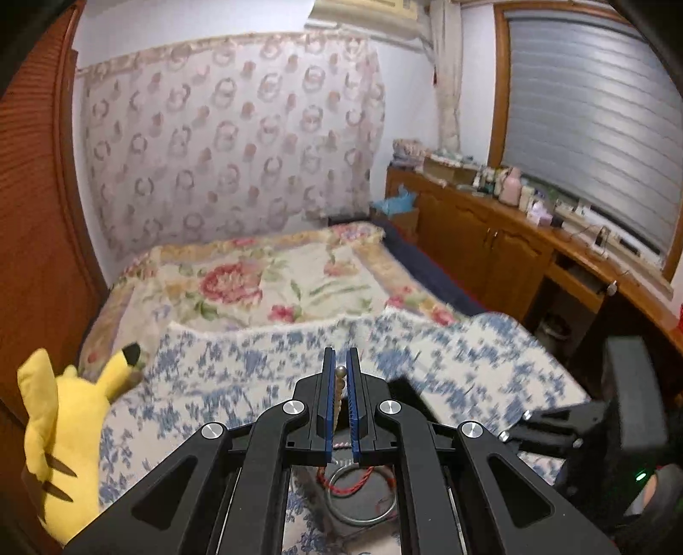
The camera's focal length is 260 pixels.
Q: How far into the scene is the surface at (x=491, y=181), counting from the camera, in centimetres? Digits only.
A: 149.9
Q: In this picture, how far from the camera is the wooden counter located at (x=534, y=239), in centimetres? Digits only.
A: 104.8
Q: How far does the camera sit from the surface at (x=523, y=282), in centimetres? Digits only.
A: 116.0
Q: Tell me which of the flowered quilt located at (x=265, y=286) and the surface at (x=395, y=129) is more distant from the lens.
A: surface at (x=395, y=129)
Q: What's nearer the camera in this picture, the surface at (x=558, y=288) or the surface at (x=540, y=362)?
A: surface at (x=540, y=362)
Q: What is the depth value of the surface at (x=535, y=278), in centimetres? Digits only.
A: 108.1
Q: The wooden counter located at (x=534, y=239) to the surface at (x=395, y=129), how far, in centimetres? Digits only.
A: 146.8
